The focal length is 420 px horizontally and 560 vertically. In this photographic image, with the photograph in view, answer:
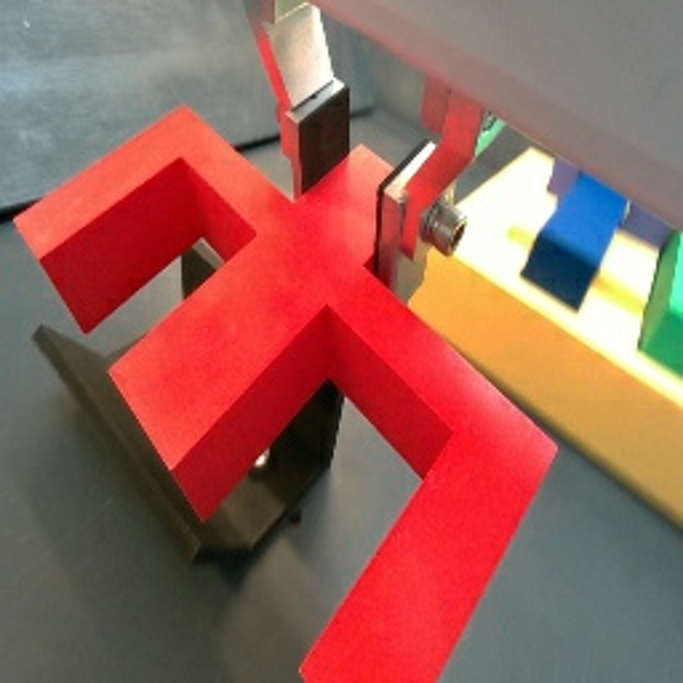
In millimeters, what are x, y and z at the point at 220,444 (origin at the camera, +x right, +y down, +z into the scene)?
(-29, 20, 107)

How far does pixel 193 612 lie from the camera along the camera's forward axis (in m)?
0.167

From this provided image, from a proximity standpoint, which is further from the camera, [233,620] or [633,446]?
[633,446]

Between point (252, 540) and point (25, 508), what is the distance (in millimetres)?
99

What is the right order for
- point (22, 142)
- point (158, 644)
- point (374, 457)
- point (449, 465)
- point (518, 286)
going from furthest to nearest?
1. point (22, 142)
2. point (518, 286)
3. point (374, 457)
4. point (158, 644)
5. point (449, 465)

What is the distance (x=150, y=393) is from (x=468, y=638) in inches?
6.10

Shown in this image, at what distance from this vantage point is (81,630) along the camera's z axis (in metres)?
0.156

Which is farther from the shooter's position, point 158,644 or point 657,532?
point 657,532

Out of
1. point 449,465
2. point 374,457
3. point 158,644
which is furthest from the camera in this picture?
point 374,457

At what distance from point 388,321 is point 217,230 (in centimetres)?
7.7

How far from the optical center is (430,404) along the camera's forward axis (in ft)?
0.341

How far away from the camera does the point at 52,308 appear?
255 mm

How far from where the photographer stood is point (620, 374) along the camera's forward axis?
230 millimetres

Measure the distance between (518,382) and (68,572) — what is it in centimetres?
25.6

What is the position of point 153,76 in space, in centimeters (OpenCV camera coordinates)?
(-16.7, -18.4, 38.1)

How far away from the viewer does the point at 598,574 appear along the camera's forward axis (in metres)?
0.209

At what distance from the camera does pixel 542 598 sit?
7.70 inches

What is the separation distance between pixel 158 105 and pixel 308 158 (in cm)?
31.3

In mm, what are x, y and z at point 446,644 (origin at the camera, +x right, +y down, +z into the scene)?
(22, 44, 80)

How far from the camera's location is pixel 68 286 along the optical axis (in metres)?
0.138

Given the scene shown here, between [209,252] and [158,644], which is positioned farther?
[209,252]

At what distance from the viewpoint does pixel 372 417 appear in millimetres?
130

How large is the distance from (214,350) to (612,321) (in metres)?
0.246
